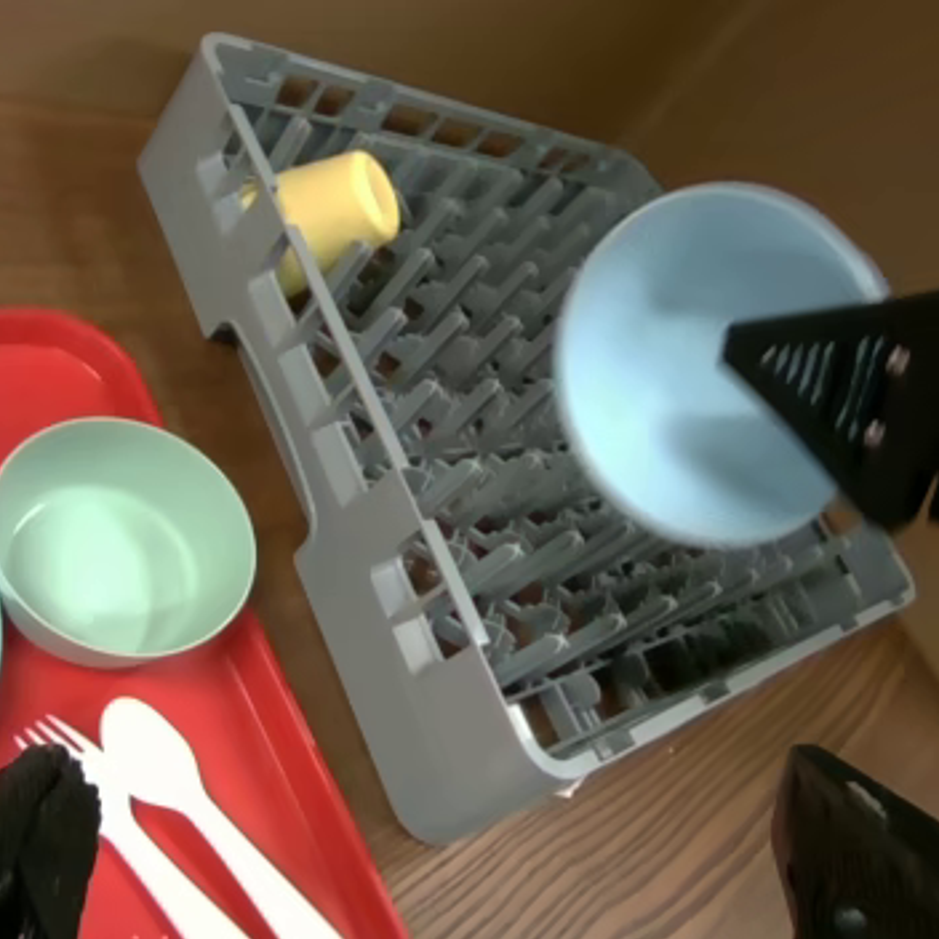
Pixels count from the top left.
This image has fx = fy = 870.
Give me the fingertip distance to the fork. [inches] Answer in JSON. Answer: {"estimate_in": 12.2}
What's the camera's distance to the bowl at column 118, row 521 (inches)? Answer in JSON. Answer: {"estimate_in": 17.0}
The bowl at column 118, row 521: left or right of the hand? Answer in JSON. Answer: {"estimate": "left"}
